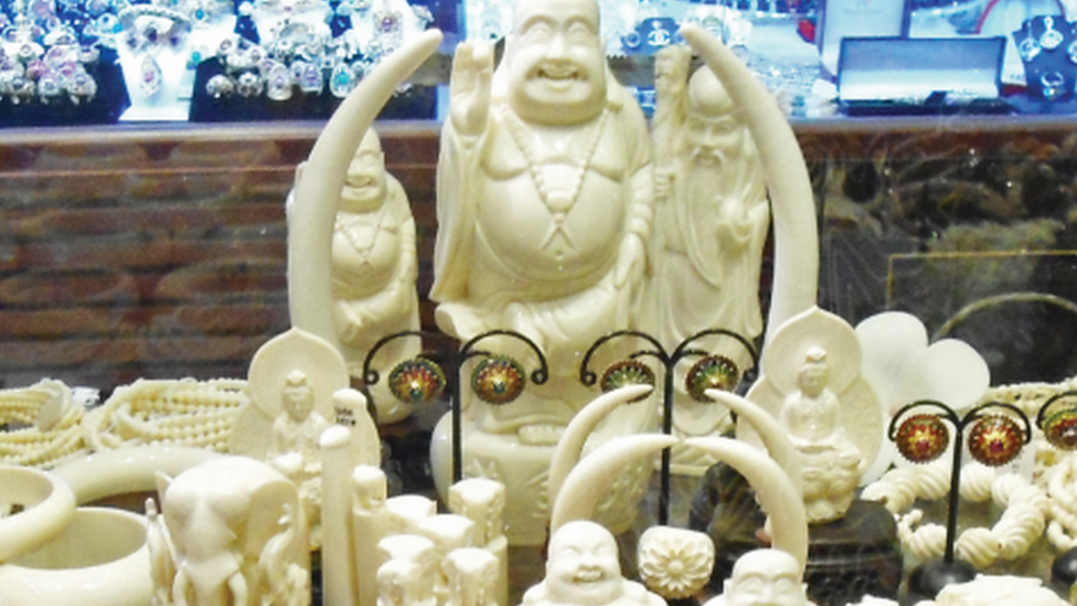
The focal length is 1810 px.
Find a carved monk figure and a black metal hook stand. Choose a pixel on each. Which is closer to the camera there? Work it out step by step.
Carved monk figure: at (705, 229), depth ~ 78.0 cm
Black metal hook stand: at (948, 565), depth ~ 65.2 cm
Depths: 65.2 < 78.0
Answer: black metal hook stand
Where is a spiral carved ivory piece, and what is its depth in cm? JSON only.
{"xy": [972, 488], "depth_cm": 72.6}
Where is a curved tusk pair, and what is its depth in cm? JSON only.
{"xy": [630, 449], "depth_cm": 55.3}
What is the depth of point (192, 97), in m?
0.830
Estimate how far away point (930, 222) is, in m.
0.892
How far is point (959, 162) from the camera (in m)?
0.868
